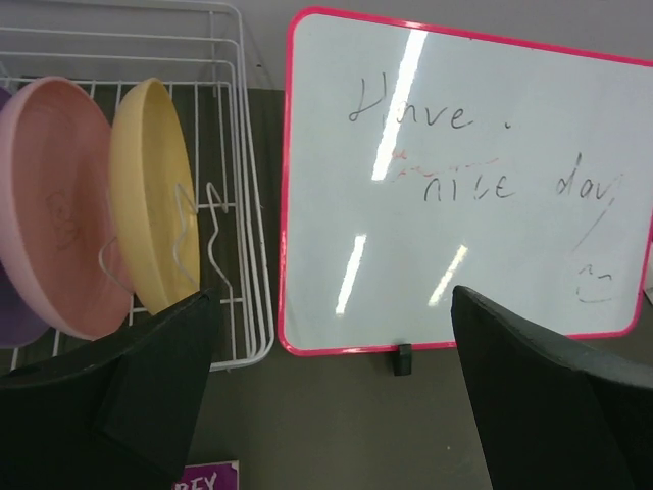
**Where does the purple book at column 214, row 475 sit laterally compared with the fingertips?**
left by 9.4 centimetres

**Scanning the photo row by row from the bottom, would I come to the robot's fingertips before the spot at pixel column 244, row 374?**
no

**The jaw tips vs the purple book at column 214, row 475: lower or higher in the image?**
higher

